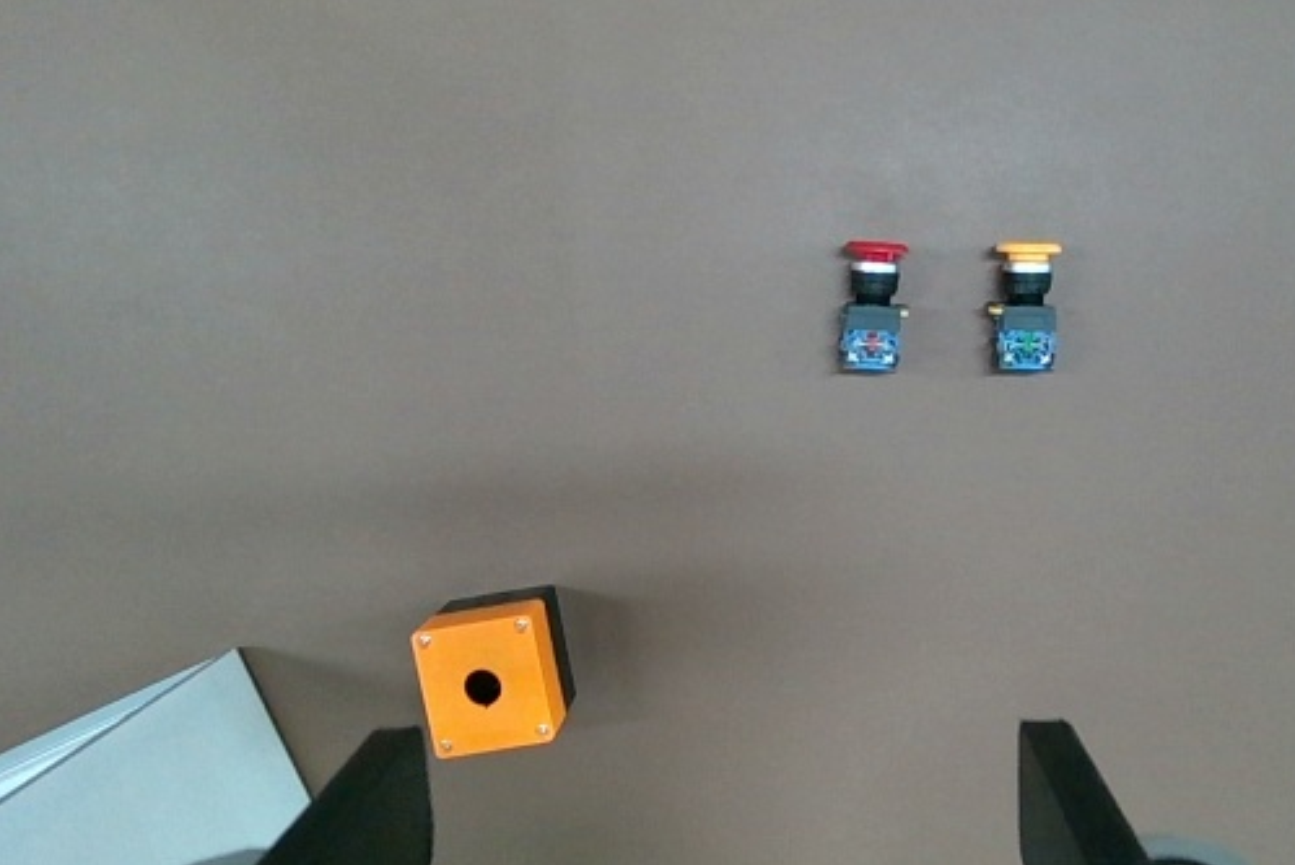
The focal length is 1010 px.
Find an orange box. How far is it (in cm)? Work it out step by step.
Location: (491, 663)
Edge pixels: (480, 598), (507, 746)
Size in the image = sqrt((507 - 480)**2 + (746 - 598)**2) = 150 px
Real size ~ 8.8 cm
Distance from the camera = focal length * real size / size in the image = 1010 * 8.8 / 150 = 59.3 cm
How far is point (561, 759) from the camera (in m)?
0.649
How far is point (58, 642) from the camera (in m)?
0.643
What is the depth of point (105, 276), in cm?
62.5
